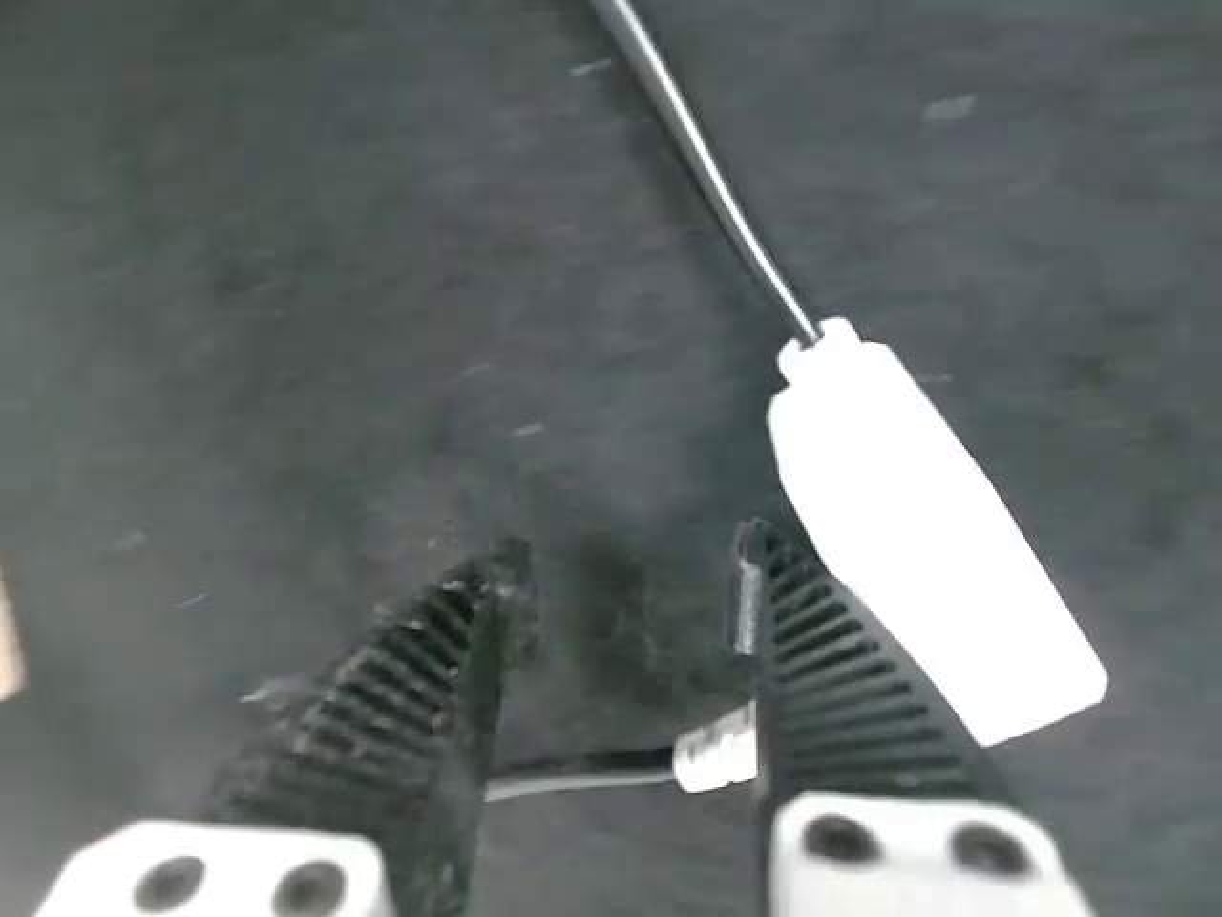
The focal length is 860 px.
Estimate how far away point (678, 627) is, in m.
0.151
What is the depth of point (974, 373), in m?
0.121
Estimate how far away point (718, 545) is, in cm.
14.2
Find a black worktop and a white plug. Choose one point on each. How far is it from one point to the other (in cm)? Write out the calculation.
Black worktop: pixel (251, 251), depth ≈ 12.9 cm
White plug: pixel (936, 553), depth ≈ 11.4 cm
Gap across the image ≈ 10.5 cm
Depth gap = 12.9 − 11.4 = 1.5 cm
Distance = √(gap across the image² + depth gap²) = √(10.5² + 1.5²) = 10.6 cm
